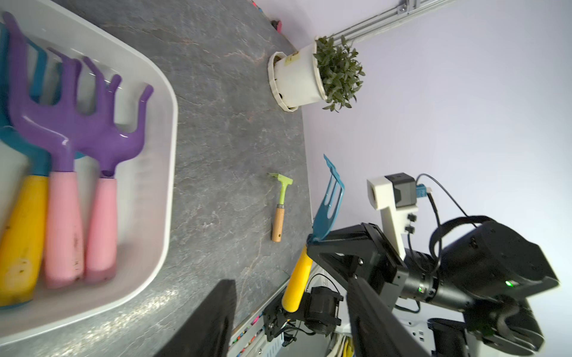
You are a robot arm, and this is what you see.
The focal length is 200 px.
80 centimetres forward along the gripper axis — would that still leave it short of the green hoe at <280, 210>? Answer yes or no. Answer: No.
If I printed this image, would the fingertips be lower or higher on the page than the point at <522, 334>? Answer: In the image, the fingertips appear higher than the point at <522, 334>.
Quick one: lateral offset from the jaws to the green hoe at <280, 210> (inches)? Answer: To line the gripper up with the green hoe at <280, 210>, it needs to move 0.7 inches left.
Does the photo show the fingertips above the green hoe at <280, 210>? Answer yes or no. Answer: No.
